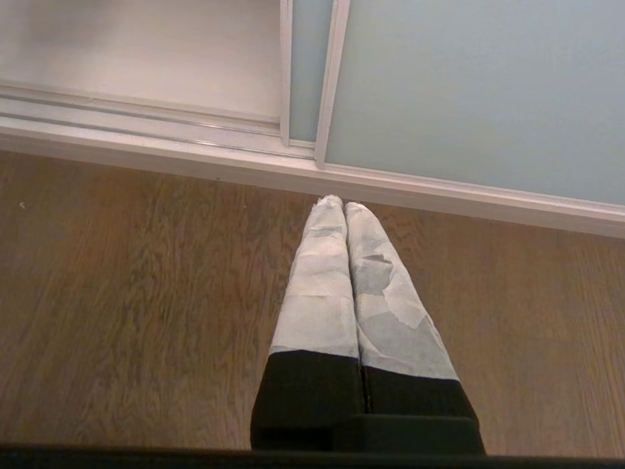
For the surface at (469, 79) and the surface at (78, 405), whose distance to the camera is larger?
surface at (78, 405)

Judging by depth only, is the surface at (2, 40) nearer to the viewer than the surface at (136, 375)? (yes/no)
No.

What distance separates the surface at (125, 79) from the camera? (in mm) Leave out the unit.
773

distance camera the surface at (83, 103)
(in mm) Leave out the unit.
751

please estimate depth for the surface at (193, 217)
(in mm) Leave out the unit.
750

